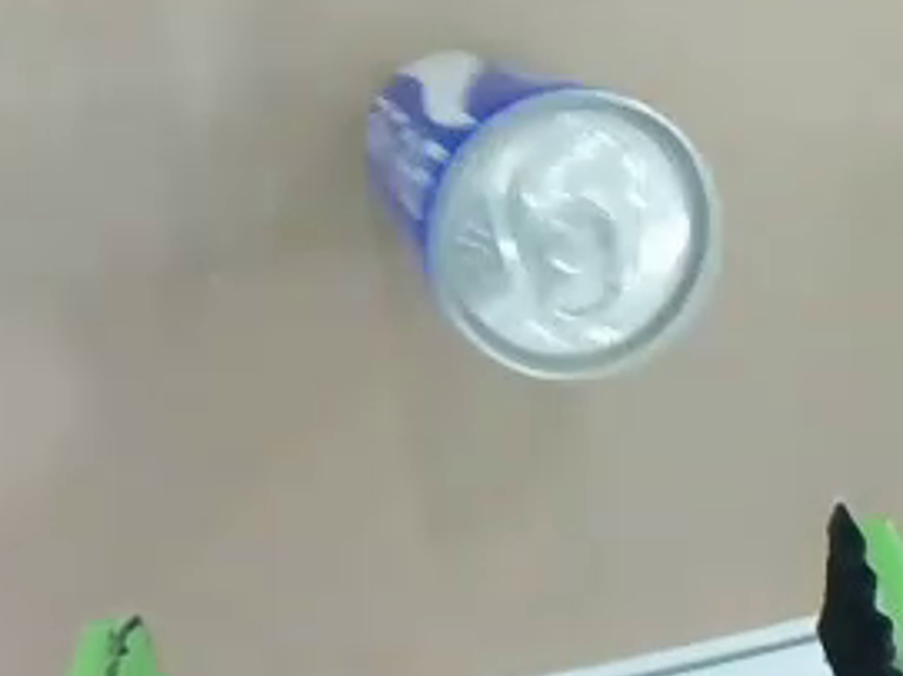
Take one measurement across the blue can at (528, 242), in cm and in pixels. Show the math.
True size ≈ 5.0 cm
Edge pixels: (499, 361), (569, 80)
Size in pixels = √((569 - 499)² + (361 - 80)²) = 290 px
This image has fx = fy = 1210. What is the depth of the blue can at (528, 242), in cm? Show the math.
Depth = focal length × true size / size in pixels = 1210 × 5.0 / 290 = 20.9 cm
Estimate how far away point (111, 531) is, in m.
0.351
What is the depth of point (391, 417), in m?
0.355
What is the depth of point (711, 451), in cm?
37.4
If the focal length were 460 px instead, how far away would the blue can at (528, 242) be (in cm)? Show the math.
Depth = focal length × true size / size in pixels = 460 × 5.0 / 290 = 7.9 cm
